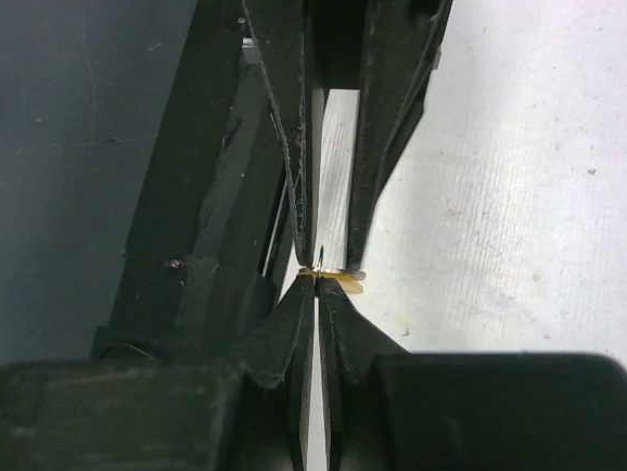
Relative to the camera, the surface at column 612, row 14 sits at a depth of 340 millimeters.
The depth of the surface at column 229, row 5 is 423 millimeters.
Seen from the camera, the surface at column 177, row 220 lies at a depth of 391 millimeters.
